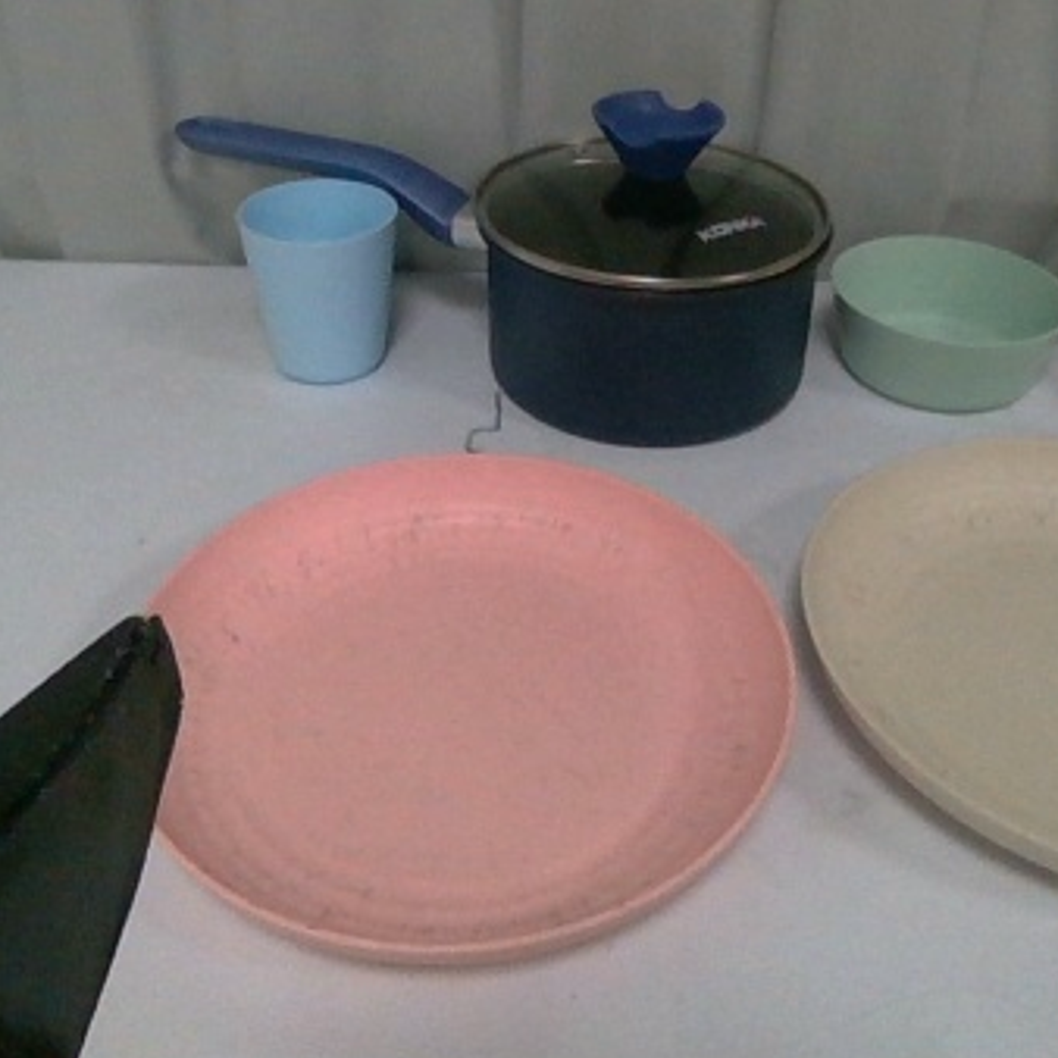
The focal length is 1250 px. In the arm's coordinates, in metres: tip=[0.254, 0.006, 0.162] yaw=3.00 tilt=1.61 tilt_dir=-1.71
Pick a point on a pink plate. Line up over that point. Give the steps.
Pink plate: pixel (489, 683)
Spot straight below the gripper: below the picture
Gap right in the picture: about -0.018 m
Gap up in the picture: about 0.264 m
Picture right, in the arm's axes = (cos(yaw), sin(yaw)) = (cos(3.00), sin(3.00)) = (-0.990, 0.141)
Picture up, in the arm's axes = (-sin(yaw), cos(yaw)) = (-0.141, -0.990)
Move = gap right * picture right + gap up * picture up = -0.018 * (-0.990, 0.141) + 0.264 * (-0.141, -0.990) = (-0.019, -0.264) m
Goal = tip + move = (0.254, 0.006) + (-0.019, -0.264) = (0.235, -0.258) m
Length of the move = sqrt((-0.019)^2 + (-0.264)^2) = 0.265 m
Lined up before the move (within 0.02 m)? 0.265 >= 0.02, so no
